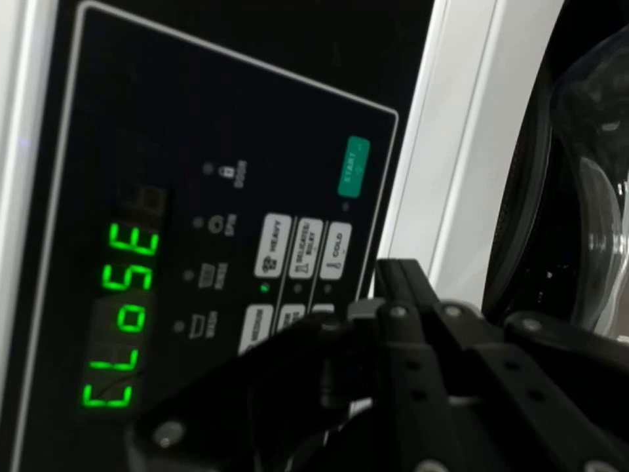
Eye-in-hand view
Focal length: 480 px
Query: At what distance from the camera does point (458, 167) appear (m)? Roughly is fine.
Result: 0.23
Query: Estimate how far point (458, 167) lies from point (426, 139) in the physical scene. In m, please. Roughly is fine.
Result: 0.03
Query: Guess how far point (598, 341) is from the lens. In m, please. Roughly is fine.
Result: 0.12
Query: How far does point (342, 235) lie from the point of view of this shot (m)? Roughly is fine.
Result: 0.19
